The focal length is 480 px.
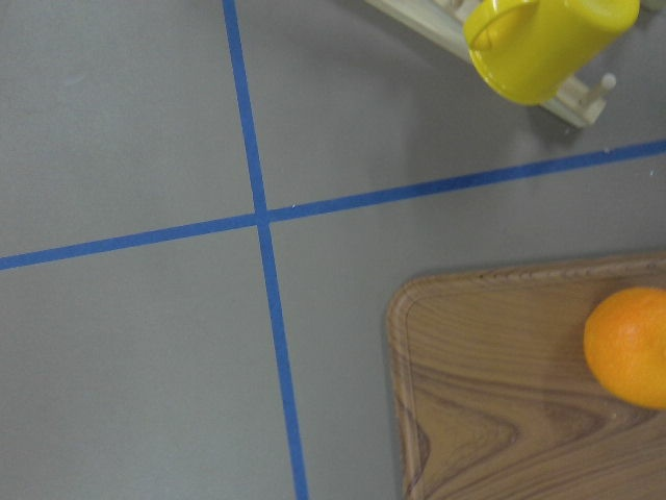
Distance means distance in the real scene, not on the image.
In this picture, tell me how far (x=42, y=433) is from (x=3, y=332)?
0.296 ft

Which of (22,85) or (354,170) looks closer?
(354,170)

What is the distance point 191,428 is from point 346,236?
19.5 centimetres

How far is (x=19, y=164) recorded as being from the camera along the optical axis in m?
0.41

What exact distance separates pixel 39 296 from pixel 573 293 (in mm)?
424

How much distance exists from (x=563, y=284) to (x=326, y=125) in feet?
0.71

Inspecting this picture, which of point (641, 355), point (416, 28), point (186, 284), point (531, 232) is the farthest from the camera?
point (186, 284)

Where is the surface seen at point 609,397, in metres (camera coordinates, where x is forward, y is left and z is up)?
(0.341, -0.196, -0.103)

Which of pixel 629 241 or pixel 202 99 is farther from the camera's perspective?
pixel 202 99

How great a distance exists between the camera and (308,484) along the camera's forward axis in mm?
371

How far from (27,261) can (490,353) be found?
14.98 inches

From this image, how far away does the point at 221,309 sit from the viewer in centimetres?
38.6

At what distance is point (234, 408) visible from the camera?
1.250 feet

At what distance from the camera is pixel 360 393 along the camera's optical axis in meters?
0.37

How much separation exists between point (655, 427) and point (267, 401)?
280 mm

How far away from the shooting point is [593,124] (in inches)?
14.34

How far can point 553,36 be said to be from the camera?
25.3 centimetres

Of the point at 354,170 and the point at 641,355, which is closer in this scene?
the point at 641,355

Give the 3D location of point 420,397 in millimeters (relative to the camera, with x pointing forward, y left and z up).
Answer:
(352, -64, -106)

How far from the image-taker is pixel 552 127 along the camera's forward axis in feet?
1.20

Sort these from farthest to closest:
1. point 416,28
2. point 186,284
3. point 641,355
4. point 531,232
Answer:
point 186,284, point 531,232, point 416,28, point 641,355

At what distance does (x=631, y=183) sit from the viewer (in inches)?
14.18

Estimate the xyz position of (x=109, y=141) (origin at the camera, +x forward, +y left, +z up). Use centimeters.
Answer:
(40.2, 18.6, 9.2)
